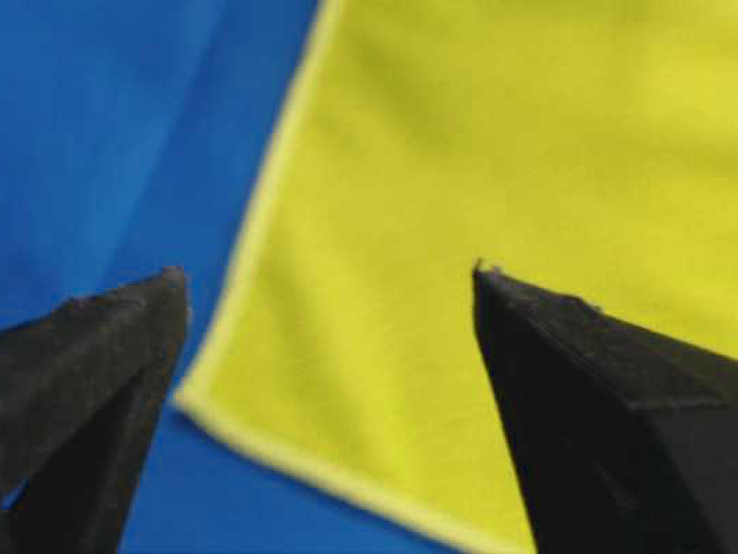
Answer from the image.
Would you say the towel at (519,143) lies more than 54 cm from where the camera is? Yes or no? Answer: No
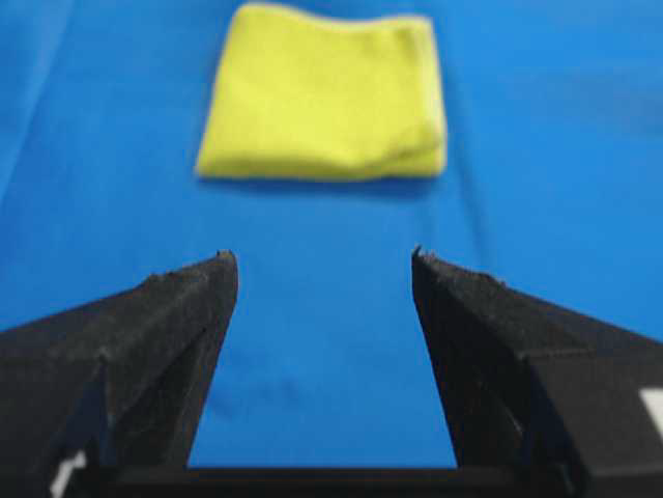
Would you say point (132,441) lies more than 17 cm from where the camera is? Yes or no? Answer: No
